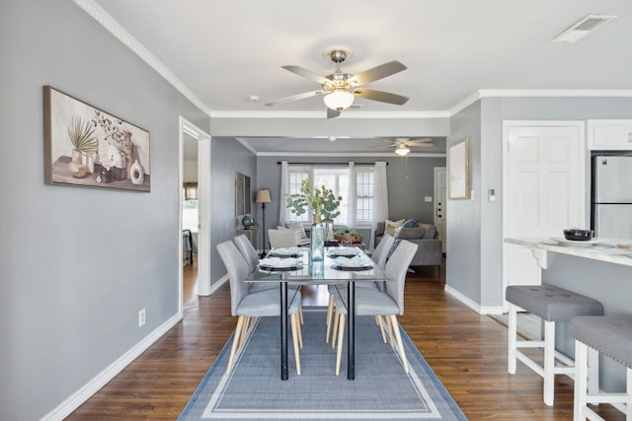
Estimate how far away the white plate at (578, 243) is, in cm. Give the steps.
Endpoints: (551, 239), (600, 242)
True size ≈ 28.9 cm
Size in pixels = √((600 - 551)² + (242 - 239)²) = 49 px
Focal length ≈ 330 px
Depth = focal length × true size / size in pixels = 330 × 28.9 / 49 = 194.6 cm
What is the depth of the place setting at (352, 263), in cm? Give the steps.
Endpoints: (331, 264), (372, 262)
True size ≈ 31.0 cm
Size in pixels = √((372 - 331)² + (264 - 262)²) = 41 px
Depth = focal length × true size / size in pixels = 330 × 31.0 / 41 = 249.5 cm
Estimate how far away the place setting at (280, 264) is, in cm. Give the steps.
Endpoints: (257, 265), (303, 265)
True size ≈ 33.3 cm
Size in pixels = 303 - 257 = 46 px
Depth = focal length × true size / size in pixels = 330 × 33.3 / 46 = 238.9 cm
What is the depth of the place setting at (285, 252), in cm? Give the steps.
Endpoints: (267, 253), (300, 252)
True size ≈ 30.3 cm
Size in pixels = √((300 - 267)² + (253 - 252)²) = 33 px
Depth = focal length × true size / size in pixels = 330 × 30.3 / 33 = 303.0 cm
